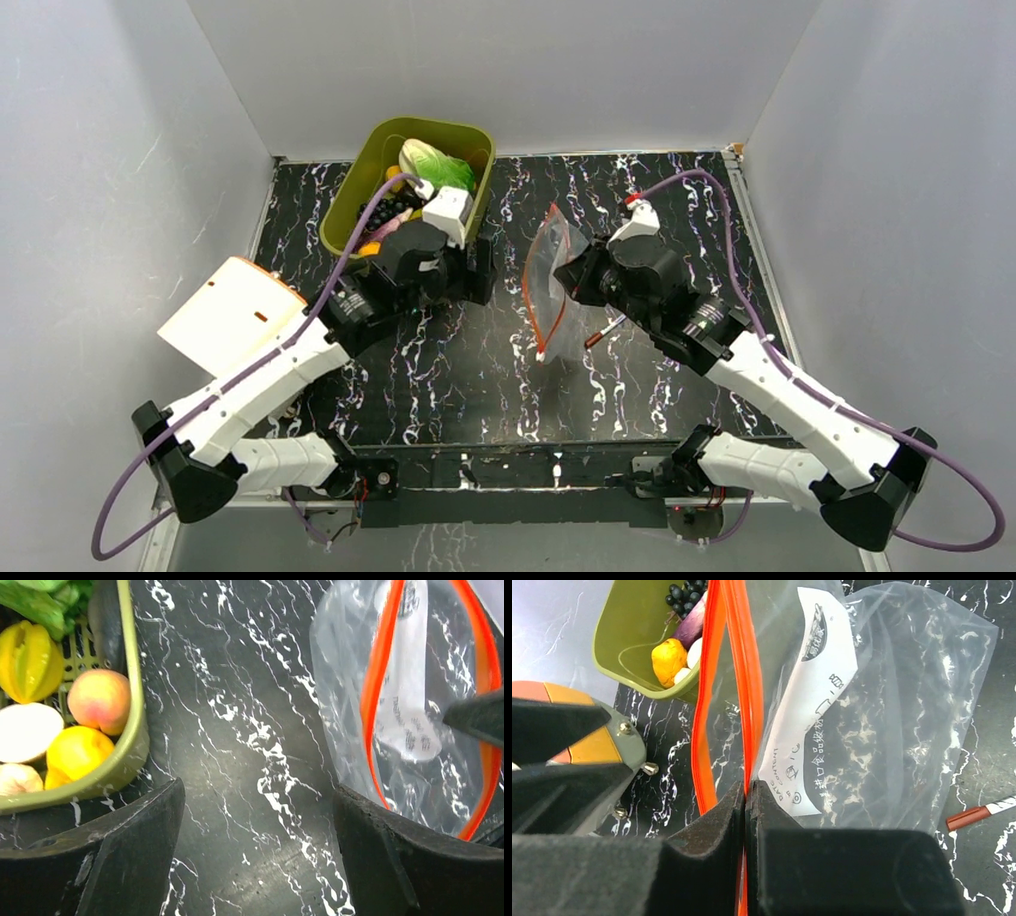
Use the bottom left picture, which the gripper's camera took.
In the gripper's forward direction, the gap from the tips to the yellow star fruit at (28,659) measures 20.7 cm.
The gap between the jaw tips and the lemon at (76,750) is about 23.2 cm.
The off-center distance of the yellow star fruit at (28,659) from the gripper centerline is 25.7 cm left.
